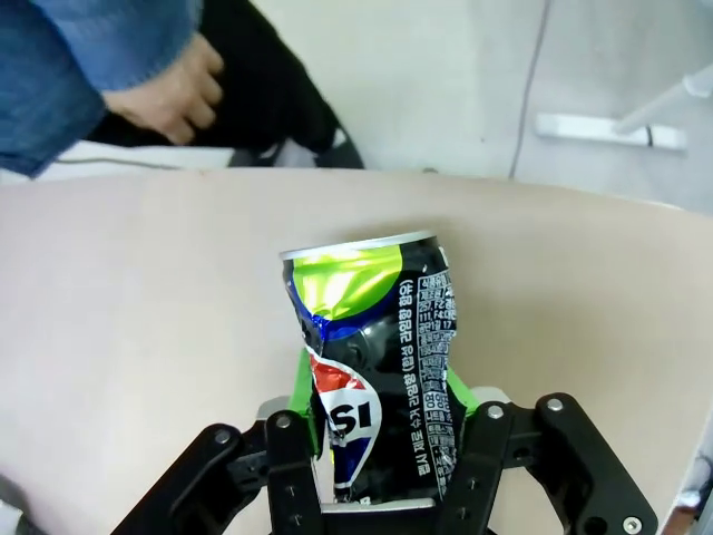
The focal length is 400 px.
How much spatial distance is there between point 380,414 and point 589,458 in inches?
2.52

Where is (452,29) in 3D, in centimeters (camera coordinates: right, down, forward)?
(26.5, -68.4, 96.0)

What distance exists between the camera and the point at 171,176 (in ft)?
0.63

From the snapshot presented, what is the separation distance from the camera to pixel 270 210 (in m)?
0.18

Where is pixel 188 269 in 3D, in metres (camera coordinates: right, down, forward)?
(-0.086, -0.004, 0.195)

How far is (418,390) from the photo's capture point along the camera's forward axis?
121 millimetres

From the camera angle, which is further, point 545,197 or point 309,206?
point 309,206

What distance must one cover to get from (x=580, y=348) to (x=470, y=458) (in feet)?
0.33

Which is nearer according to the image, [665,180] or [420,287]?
[420,287]

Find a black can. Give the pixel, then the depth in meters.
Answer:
(373, 351), 0.121 meters

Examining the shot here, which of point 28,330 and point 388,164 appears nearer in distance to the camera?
point 28,330

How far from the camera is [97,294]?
21.1 cm

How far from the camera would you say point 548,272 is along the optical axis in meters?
0.16

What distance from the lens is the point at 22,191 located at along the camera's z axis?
224 mm

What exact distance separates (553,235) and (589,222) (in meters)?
0.02

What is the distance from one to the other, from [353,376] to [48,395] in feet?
0.87

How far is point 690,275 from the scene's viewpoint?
143 millimetres

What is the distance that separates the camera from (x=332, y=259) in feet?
0.41
